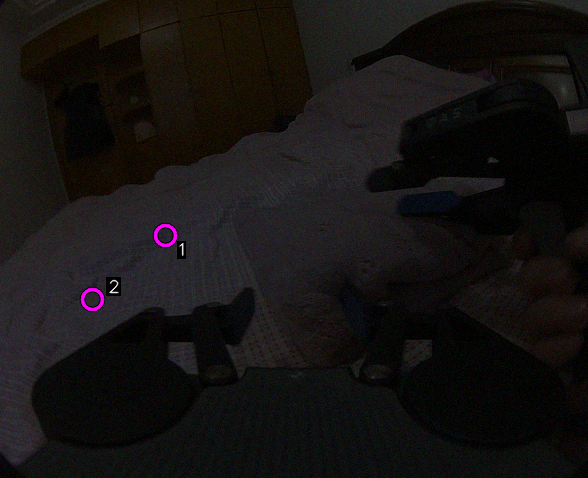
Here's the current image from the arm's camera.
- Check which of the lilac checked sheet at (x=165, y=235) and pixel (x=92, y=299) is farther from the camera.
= lilac checked sheet at (x=165, y=235)
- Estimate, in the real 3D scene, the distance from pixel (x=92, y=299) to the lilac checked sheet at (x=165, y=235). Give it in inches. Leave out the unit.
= 5.8
